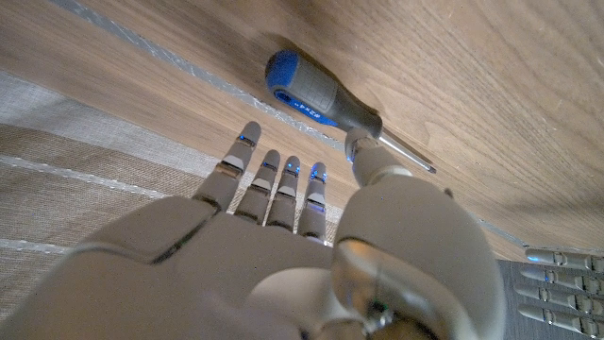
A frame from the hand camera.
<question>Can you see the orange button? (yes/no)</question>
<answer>no</answer>
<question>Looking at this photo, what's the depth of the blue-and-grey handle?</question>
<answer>approximately 15 centimetres</answer>
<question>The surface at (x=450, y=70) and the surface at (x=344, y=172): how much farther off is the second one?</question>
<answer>approximately 20 centimetres</answer>
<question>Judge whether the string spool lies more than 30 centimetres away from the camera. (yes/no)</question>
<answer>not found</answer>
